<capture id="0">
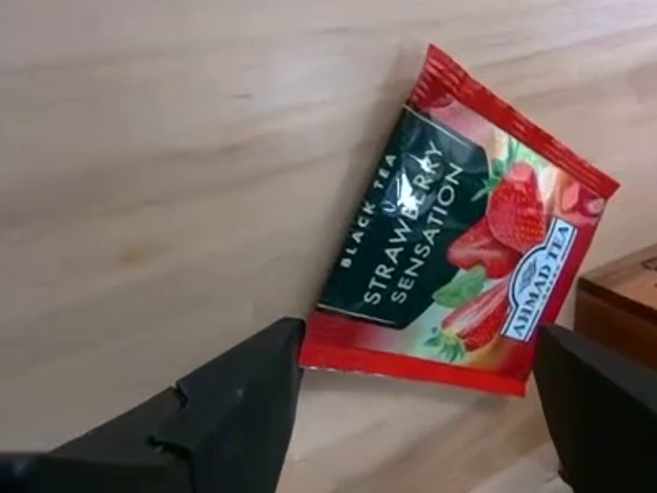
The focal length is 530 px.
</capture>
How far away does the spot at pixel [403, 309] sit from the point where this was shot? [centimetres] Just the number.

9.4

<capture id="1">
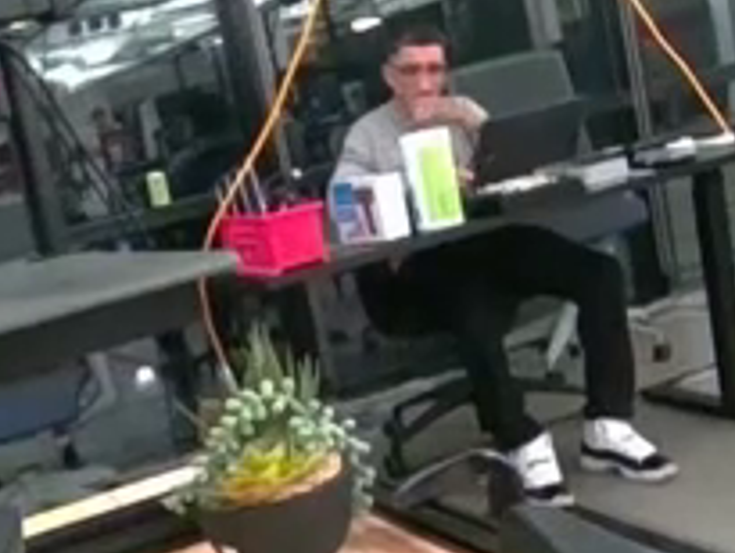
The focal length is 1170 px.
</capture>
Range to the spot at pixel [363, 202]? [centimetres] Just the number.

271.6

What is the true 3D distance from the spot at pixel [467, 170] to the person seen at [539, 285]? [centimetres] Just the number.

54.7

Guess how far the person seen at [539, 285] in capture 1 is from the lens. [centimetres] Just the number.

325.4

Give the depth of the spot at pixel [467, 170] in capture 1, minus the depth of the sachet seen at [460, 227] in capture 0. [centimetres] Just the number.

274.4

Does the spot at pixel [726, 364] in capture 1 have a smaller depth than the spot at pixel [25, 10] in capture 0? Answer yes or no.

No

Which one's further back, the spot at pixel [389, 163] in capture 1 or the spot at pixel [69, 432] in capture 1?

spot at pixel [69, 432] in capture 1

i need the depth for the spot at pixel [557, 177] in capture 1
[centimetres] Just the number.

280.5

